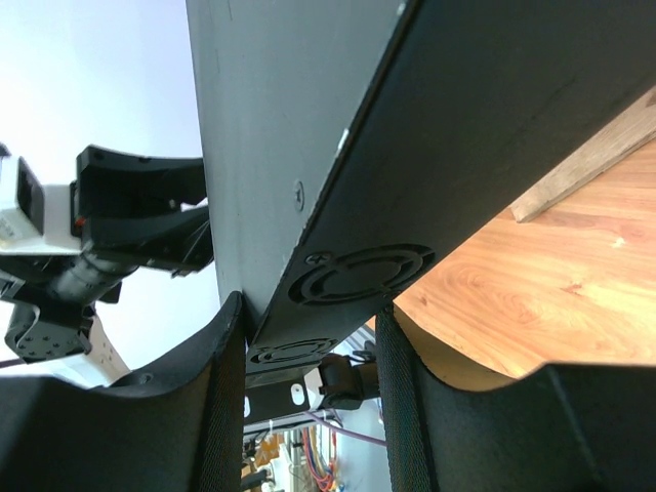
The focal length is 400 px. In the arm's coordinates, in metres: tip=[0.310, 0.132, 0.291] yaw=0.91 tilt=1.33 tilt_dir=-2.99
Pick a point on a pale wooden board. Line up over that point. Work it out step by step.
Pale wooden board: at (631, 128)
Going straight down, the gripper lands: right of the image
Gap right in the image ≈ -0.074 m
Gap up in the image ≈ 0.087 m
Image right, in the arm's axes = (cos(yaw), sin(yaw)) = (cos(0.91), sin(0.91)) = (0.614, 0.790)
Image up, in the arm's axes = (-sin(yaw), cos(yaw)) = (-0.790, 0.614)
Move = gap right × image right + gap up × image up = -0.074 × (0.614, 0.790) + 0.087 × (-0.790, 0.614) = (-0.114, -0.005) m
Goal = tip + move = (0.310, 0.132) + (-0.114, -0.005) = (0.196, 0.127) m
Length of the move = √((-0.114)² + (-0.005)²) = 0.114 m
Lined up to begin with (within 0.02 m)? 0.114 ≥ 0.02, so no
